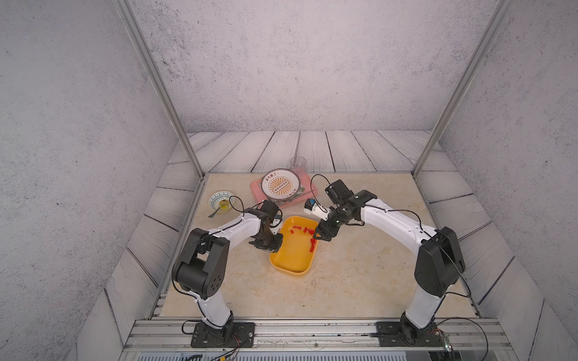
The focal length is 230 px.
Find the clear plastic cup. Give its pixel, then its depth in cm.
(298, 163), 121.6 cm
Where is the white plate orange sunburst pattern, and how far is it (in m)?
(282, 184), 1.162 m
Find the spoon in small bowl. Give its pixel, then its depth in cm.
(210, 216), 97.0 cm
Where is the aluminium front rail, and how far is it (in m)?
(349, 336), 0.757 m
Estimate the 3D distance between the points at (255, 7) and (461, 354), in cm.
127.7
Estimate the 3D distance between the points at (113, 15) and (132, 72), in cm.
15.5
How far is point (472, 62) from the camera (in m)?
0.833
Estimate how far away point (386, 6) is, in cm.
72.8
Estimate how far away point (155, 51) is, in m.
0.819
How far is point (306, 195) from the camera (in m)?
1.136
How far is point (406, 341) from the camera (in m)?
0.715
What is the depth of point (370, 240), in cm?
97.8
